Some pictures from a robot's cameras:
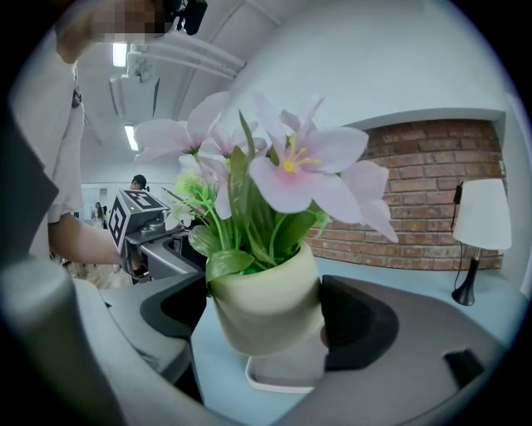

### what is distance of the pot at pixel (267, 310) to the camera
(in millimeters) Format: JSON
{"answer_mm": 59}

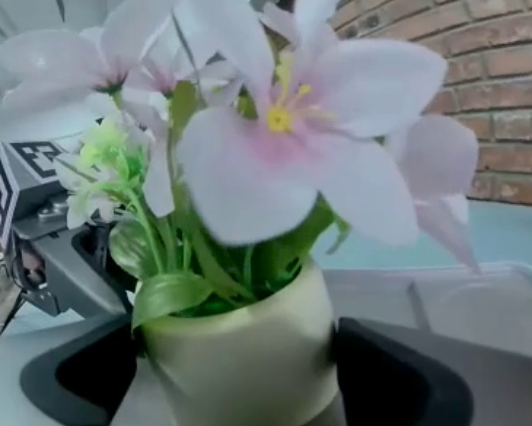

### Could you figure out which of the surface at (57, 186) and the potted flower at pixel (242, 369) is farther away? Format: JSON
{"answer": "surface at (57, 186)"}

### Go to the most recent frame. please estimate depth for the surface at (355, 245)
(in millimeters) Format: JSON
{"answer_mm": 302}

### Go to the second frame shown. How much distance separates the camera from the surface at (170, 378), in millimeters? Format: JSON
{"answer_mm": 62}

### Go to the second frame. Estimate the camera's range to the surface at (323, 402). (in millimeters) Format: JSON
{"answer_mm": 72}

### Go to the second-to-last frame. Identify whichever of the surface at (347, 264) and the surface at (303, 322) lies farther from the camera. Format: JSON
{"answer": "surface at (347, 264)"}

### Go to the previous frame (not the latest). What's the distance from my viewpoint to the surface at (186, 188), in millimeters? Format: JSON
{"answer_mm": 85}

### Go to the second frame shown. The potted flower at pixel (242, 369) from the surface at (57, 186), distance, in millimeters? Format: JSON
{"answer_mm": 190}

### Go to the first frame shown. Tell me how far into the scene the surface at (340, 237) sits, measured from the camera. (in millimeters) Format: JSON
{"answer_mm": 604}

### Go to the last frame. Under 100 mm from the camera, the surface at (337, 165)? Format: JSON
{"answer": true}

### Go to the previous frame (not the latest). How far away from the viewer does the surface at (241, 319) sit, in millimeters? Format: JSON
{"answer_mm": 62}

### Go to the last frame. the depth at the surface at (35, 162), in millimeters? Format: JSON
{"answer_mm": 117}

